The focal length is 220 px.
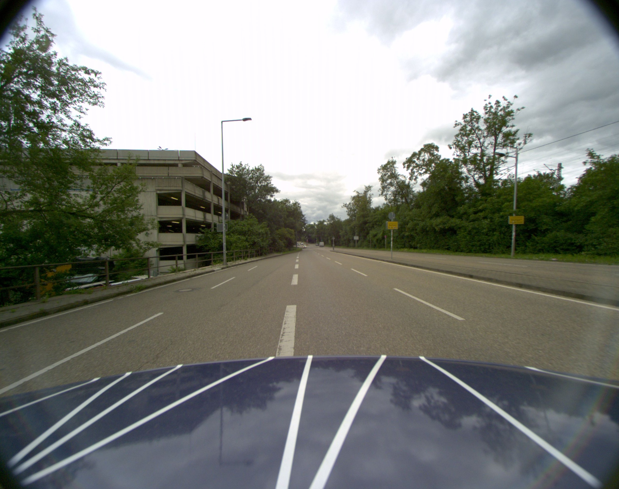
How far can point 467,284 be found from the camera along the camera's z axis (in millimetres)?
7928

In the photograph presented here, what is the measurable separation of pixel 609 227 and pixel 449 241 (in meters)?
11.5

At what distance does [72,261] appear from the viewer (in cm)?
986

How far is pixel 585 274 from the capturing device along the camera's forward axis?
8790 millimetres

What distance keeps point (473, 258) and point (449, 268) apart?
344 inches

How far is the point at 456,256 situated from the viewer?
65.6ft

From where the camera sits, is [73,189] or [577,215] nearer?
[73,189]

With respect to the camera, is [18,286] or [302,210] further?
[302,210]

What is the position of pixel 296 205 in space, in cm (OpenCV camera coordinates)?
(-354, -1053, 5593)

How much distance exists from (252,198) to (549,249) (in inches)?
1342

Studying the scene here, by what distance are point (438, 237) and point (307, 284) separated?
23.3 m

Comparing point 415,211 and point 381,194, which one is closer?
point 415,211

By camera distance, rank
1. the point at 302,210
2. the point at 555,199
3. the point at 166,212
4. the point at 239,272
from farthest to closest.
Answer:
the point at 302,210 > the point at 166,212 > the point at 555,199 > the point at 239,272

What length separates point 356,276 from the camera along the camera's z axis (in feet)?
35.1

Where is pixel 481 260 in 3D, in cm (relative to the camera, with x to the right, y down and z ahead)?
(1198, 98, 1529)

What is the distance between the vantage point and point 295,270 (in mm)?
14080

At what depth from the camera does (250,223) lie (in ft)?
96.7

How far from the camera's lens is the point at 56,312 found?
5771mm

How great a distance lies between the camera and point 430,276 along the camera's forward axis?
32.2ft

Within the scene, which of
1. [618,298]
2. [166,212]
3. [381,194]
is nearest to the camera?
[618,298]

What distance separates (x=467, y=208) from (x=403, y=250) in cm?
1190

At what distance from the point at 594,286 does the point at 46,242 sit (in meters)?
18.2

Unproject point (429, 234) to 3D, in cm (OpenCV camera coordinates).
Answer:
(1538, -158, 2812)
